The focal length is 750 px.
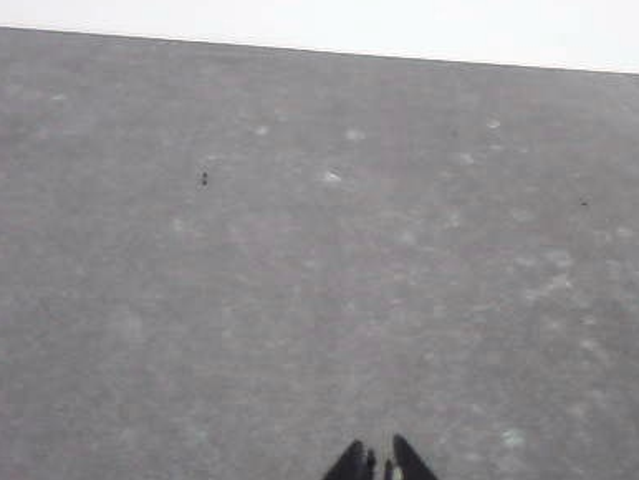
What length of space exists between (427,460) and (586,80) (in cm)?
52.2

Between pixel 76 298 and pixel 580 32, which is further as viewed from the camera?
pixel 580 32

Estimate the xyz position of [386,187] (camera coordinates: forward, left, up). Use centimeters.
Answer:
(47.6, -4.3, 3.3)

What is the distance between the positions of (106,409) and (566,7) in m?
0.568

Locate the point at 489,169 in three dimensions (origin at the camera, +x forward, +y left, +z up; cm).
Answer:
(50.9, -11.6, 4.8)

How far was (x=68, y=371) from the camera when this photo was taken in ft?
1.024

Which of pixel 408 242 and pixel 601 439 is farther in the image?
pixel 408 242

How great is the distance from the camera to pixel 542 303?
369 millimetres

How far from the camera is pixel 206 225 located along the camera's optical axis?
0.421 metres

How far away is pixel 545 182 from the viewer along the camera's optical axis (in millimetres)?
495

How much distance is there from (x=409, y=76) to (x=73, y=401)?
46.1 cm

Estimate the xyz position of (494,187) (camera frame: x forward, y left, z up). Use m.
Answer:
(0.483, -0.113, 0.034)

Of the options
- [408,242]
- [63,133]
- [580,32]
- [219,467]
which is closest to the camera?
[219,467]

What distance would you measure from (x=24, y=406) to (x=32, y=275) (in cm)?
9.3

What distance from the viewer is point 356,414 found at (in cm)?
29.5

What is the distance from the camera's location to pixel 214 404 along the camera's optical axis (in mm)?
298

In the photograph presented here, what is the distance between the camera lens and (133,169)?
0.477 meters

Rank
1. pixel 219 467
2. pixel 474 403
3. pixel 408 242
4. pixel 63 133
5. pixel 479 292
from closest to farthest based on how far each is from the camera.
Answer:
pixel 219 467 < pixel 474 403 < pixel 479 292 < pixel 408 242 < pixel 63 133

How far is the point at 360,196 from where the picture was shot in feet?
1.517

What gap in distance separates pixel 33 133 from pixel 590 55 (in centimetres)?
49.2

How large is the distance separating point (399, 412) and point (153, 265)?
0.155 m

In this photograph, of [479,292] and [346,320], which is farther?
[479,292]

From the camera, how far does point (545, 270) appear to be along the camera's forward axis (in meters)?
0.397
